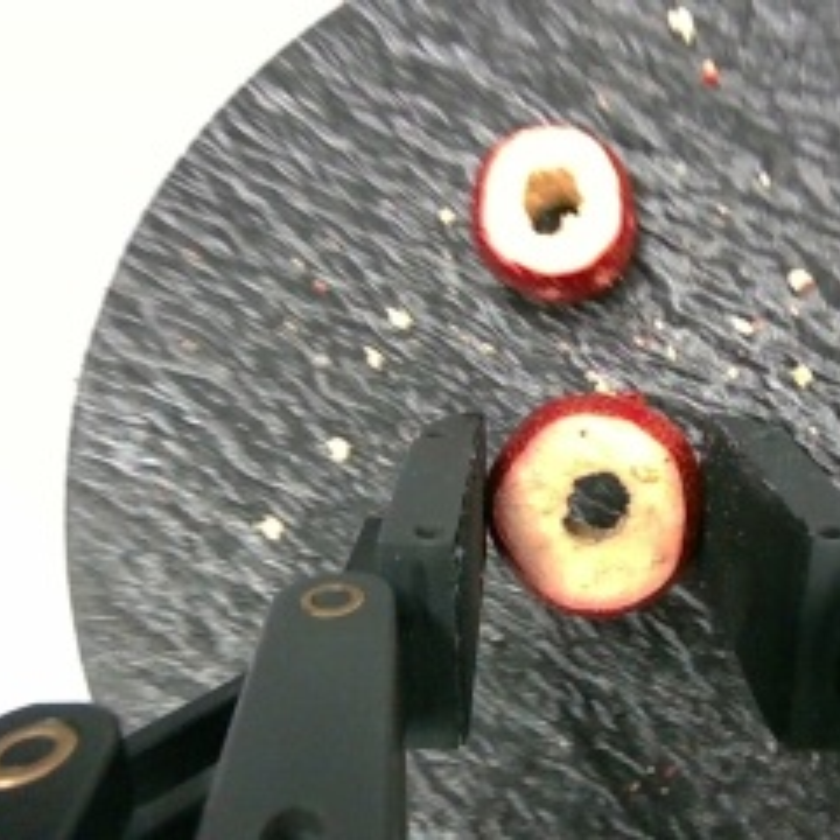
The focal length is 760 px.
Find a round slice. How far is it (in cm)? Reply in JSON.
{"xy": [551, 201], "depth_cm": 13.6}
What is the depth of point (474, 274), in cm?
15.3
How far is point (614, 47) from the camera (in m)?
0.14
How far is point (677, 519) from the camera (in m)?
0.09
